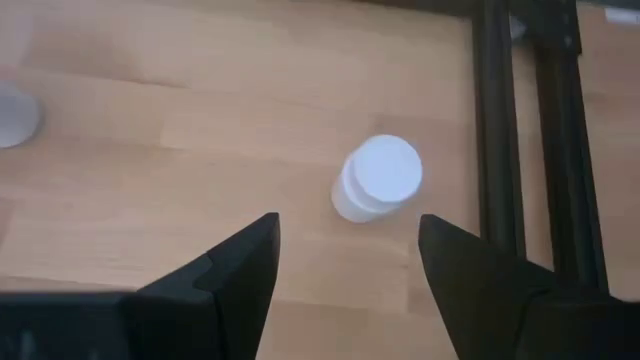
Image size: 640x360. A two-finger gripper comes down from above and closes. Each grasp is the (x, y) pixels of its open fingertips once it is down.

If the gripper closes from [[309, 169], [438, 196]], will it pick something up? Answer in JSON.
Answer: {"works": true}

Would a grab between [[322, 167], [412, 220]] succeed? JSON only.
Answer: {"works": true}

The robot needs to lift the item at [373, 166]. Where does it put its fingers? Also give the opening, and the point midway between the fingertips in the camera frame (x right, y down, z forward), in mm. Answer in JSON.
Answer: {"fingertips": [[333, 153], [414, 216]], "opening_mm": 60, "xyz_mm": [32, 2, 190]}

